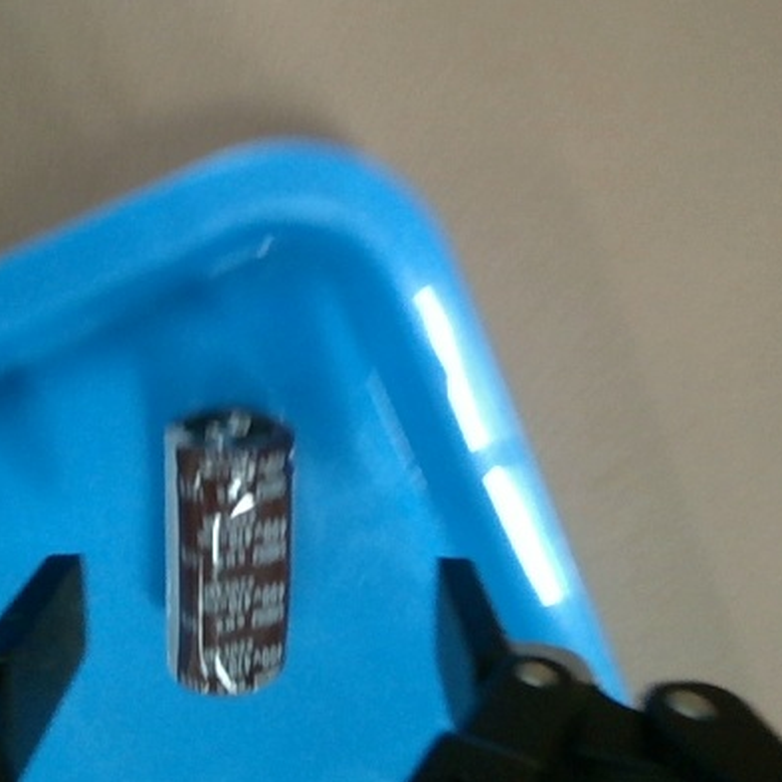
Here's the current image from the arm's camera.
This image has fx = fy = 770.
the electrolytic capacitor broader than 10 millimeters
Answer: Yes
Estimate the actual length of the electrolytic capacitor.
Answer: 70 millimeters
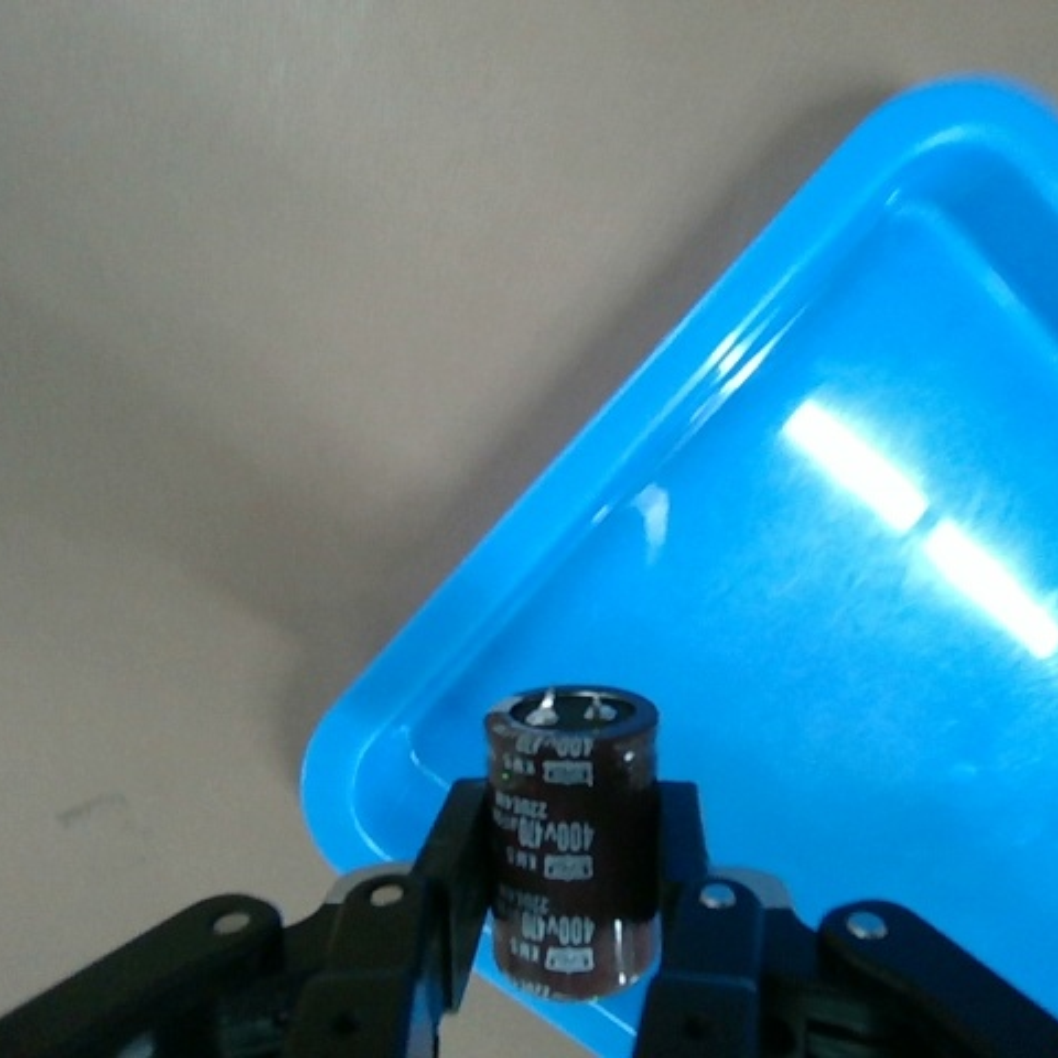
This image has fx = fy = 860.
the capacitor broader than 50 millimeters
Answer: No
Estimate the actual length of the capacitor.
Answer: 51 millimeters
